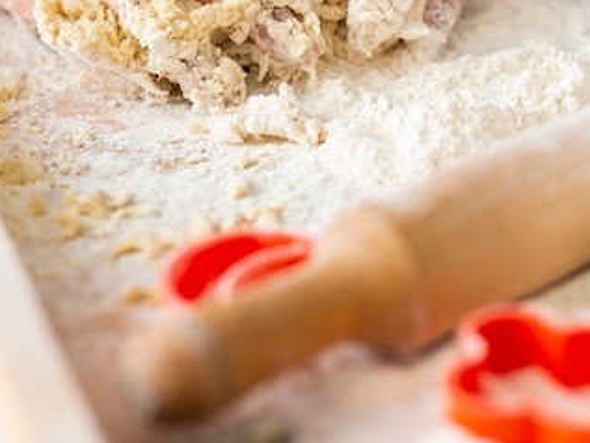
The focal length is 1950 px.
> Of the crumb of dough near (268, 121) and the rolling pin near (401, 268), which sits deeper in the scene? Answer in a sentence.
It's the crumb of dough.
> I need to know which of the red cookie cutter near (231, 263) and the spot at pixel (188, 73) is farther from the camera. Answer in a sentence.
The spot at pixel (188, 73) is deeper.
> Quick one: depth of the spot at pixel (99, 147)? Answer in a sentence.
It's 97.0 cm away.
